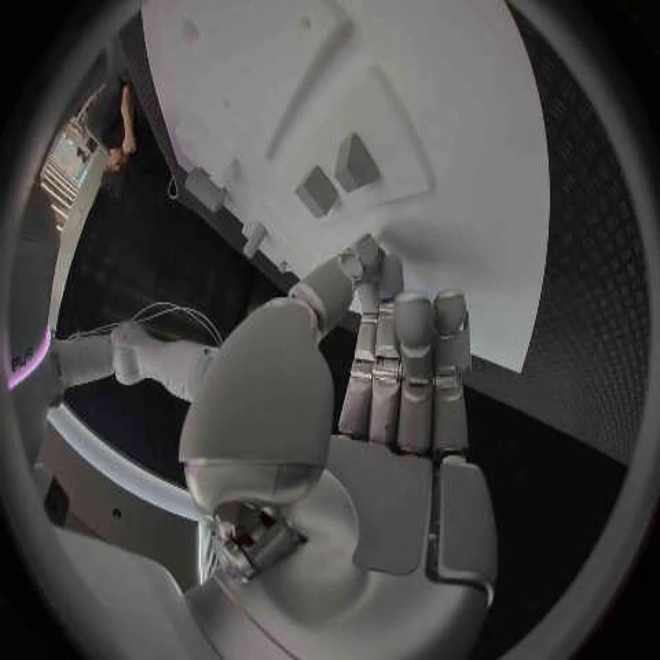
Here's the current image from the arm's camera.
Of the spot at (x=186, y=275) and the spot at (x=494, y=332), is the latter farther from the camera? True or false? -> False
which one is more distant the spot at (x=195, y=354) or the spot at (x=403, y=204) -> The spot at (x=195, y=354)
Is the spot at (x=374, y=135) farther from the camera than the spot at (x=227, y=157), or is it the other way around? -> The spot at (x=227, y=157)
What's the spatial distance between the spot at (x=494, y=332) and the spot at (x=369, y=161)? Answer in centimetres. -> 14.1 centimetres
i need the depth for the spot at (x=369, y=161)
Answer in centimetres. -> 7.4 centimetres
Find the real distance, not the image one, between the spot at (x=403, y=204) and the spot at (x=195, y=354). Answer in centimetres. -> 41.6 centimetres
